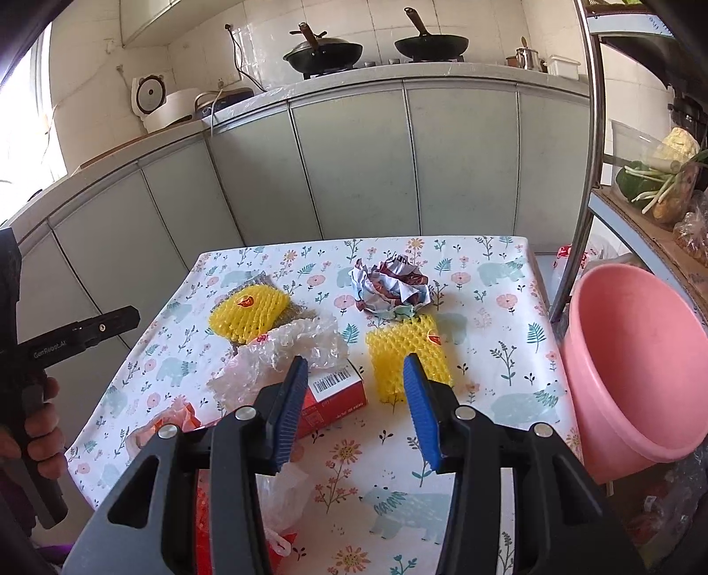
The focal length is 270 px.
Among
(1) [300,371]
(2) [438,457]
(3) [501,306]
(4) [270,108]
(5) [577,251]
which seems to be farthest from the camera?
(4) [270,108]

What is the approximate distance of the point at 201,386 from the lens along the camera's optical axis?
238 mm

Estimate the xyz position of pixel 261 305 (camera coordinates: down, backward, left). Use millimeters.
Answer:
(13, -261, 93)

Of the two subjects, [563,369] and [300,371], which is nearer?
[300,371]

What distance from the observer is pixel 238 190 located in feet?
3.32

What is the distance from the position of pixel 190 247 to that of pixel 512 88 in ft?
4.14

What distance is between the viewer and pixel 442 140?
797 millimetres

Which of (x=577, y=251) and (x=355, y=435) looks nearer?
(x=355, y=435)

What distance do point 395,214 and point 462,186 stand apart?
11.13 inches

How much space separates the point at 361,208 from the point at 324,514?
99.7 cm

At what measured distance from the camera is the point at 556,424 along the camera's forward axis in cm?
14.2

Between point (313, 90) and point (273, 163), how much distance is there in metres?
0.32

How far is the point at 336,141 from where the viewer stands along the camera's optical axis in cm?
85.3

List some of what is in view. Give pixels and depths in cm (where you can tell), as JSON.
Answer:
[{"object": "floral table", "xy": [500, 371], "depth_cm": 20.0}, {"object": "pink basin", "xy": [637, 354]}]

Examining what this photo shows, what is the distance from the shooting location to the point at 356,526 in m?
0.13

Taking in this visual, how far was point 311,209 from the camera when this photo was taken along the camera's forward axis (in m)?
1.04

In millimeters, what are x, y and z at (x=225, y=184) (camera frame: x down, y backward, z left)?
(-453, -995, 548)

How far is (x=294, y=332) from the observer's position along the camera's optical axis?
195 millimetres
